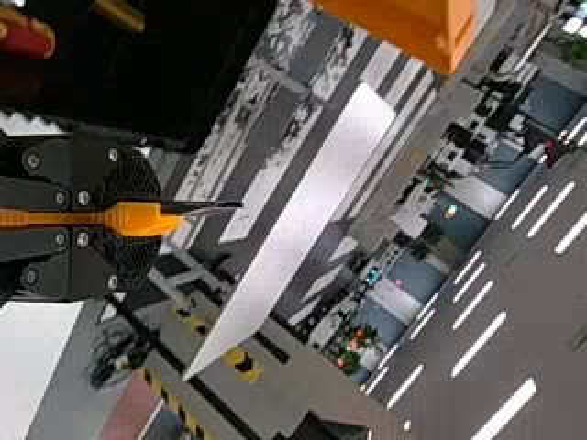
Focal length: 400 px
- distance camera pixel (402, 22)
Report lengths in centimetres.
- Pixel (402, 22) sits about 31.4 cm away.
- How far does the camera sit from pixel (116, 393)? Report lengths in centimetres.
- Roughly 301.5 cm from the viewpoint.
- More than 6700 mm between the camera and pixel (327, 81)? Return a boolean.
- False
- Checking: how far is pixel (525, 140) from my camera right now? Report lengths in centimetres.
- Approximately 583.3 cm.
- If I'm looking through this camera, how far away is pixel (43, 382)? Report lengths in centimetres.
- 70.9 cm.
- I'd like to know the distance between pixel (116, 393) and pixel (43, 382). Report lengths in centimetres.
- Approximately 268.5 cm.
